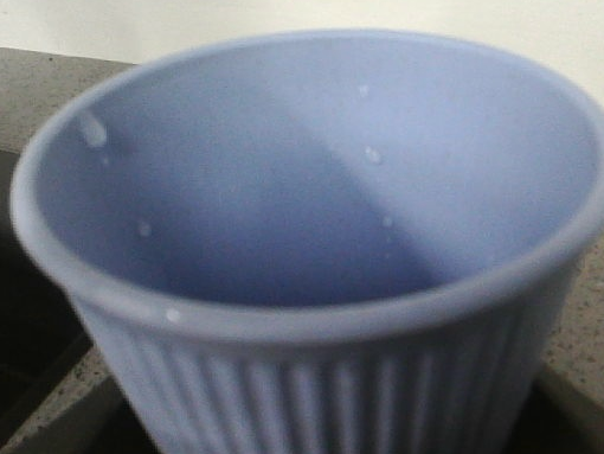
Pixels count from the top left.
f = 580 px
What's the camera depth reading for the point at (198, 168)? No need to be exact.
Along the camera's viewing axis, the point at (198, 168) is 111 millimeters out.
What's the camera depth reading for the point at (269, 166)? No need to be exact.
Along the camera's viewing axis, the point at (269, 166) is 117 millimeters out.
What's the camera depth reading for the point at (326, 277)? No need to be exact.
Along the camera's viewing axis, the point at (326, 277) is 128 millimeters out.
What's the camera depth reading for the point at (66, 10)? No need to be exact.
Along the camera's viewing axis, the point at (66, 10) is 380 millimeters out.
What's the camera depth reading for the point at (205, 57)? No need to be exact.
Along the camera's viewing axis, the point at (205, 57) is 108 millimeters out.
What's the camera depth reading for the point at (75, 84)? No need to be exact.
Along the camera's viewing axis, the point at (75, 84) is 370 millimeters out.
